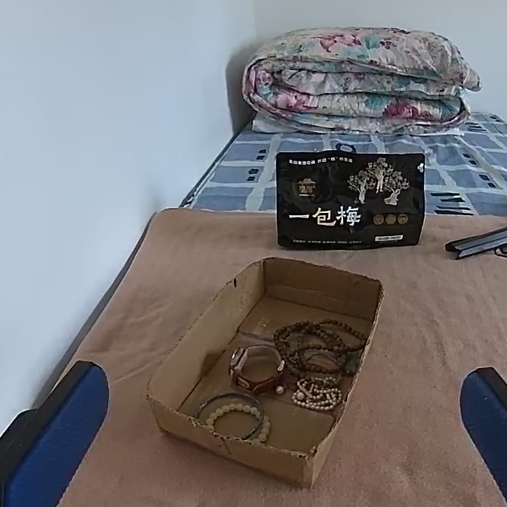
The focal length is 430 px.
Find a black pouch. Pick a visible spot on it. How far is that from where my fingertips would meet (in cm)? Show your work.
Where the fingertips would meet: at (279, 358), depth ≈ 13.1 cm
Black pouch: at (350, 211), depth ≈ 65.4 cm
Forward = object depth - fingertip depth = 65.4 - 13.1 = 52.3 cm
Right of the fingertips ≈ 10.8 cm
Down from the fingertips ≈ -8.9 cm
Total distance = √(forward² + right² + down²) = √(52.3² + 10.8² + (-8.9)²) = 54.1 cm
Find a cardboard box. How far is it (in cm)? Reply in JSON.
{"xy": [314, 295], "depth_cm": 54.2}
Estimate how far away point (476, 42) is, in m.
1.492
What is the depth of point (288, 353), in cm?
47.0
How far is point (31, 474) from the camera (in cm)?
7.2
